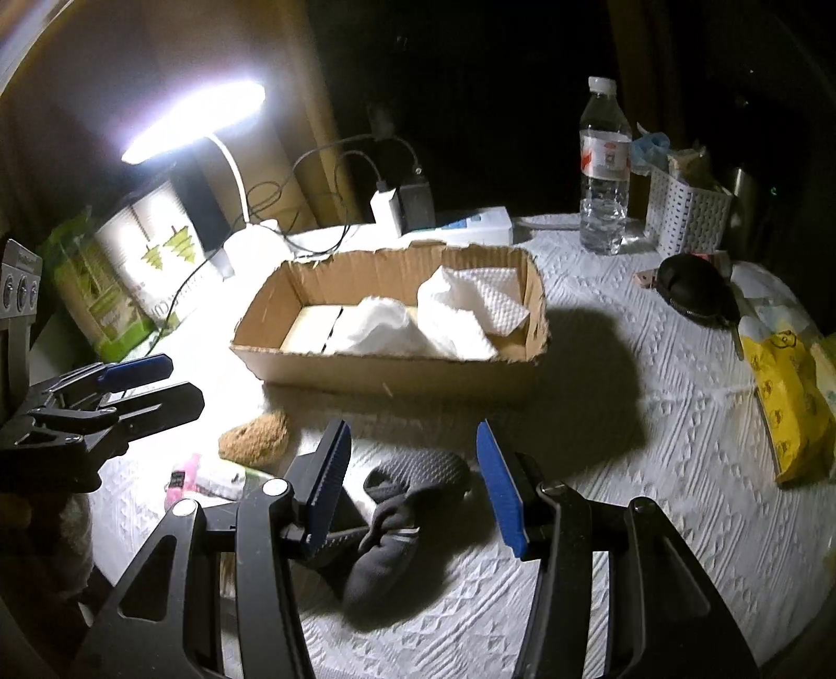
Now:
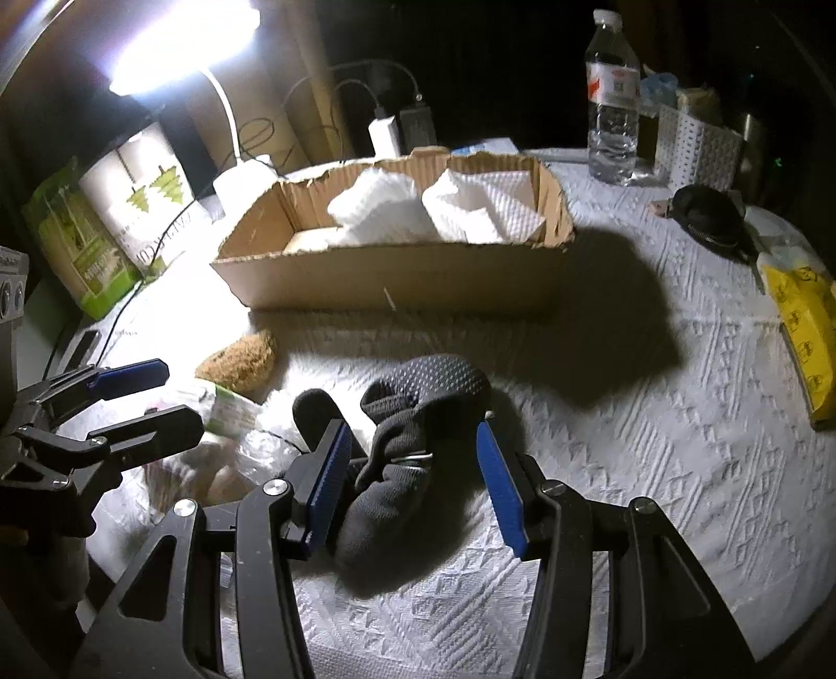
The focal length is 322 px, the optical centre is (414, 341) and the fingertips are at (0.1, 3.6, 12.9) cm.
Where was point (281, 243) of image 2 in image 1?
[290, 318]
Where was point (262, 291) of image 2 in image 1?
[275, 371]
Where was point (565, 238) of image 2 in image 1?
[539, 351]
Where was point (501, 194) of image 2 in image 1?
[489, 289]
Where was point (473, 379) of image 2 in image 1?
[454, 470]
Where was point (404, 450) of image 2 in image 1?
[397, 525]
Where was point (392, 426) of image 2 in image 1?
[388, 507]
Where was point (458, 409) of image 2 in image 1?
[440, 497]
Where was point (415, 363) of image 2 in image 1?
[407, 456]
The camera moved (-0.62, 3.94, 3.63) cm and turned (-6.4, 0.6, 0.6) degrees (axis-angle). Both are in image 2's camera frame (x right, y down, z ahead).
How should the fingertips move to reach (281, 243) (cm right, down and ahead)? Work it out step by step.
Same point in image 1: (290, 318)
Lens distortion: too large to triangulate
Estimated depth ≈ 30.5 cm
Right of the camera ≈ -13.9 cm
Down from the camera ≈ -10.2 cm
Offset = (right, down, depth) - fingertips = (-13.9, -10.2, 30.5) - (0.1, 3.6, 12.9) = (-14.0, -13.8, 17.6) cm
Between the fingers? no
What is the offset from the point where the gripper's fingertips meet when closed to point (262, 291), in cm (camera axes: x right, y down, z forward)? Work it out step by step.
Same point in image 1: (275, 371)
Lens distortion: too large to triangulate
Estimated depth ≈ 23.5 cm
Right of the camera ≈ -12.2 cm
Down from the camera ≈ -4.0 cm
Offset = (right, down, depth) - fingertips = (-12.2, -4.0, 23.5) - (0.1, 3.6, 12.9) = (-12.3, -7.6, 10.6) cm
Between the fingers? no
